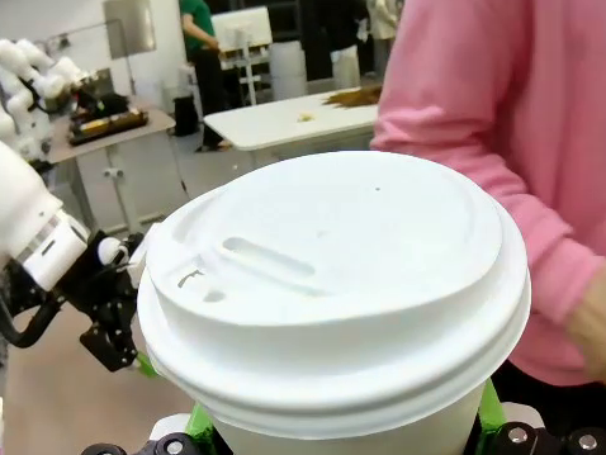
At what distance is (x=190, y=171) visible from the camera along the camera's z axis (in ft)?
12.66

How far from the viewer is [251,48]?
16.432 ft

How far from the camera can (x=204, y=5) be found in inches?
150.58

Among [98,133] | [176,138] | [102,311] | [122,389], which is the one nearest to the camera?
[102,311]

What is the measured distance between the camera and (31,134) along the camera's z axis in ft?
8.22

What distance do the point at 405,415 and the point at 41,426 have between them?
687 mm

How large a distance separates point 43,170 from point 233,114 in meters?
1.08

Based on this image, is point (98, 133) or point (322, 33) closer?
point (98, 133)

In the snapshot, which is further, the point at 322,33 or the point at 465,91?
the point at 322,33

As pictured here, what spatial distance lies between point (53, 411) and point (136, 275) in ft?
1.10

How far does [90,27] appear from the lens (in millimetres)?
5149

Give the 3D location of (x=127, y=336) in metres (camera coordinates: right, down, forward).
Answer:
(-0.206, 0.125, 0.503)

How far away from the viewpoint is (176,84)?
561.3 centimetres

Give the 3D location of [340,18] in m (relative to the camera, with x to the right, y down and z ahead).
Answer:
(0.345, -2.023, 4.147)

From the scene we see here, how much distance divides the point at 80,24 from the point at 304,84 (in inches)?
122.00

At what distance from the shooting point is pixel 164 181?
3724 mm

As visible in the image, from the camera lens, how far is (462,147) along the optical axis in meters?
0.40
